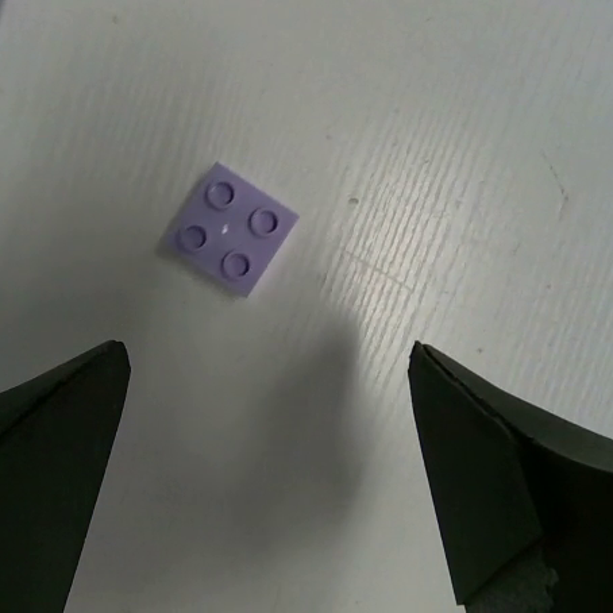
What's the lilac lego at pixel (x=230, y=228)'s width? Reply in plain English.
The lilac lego at pixel (x=230, y=228): about 3.1 cm.
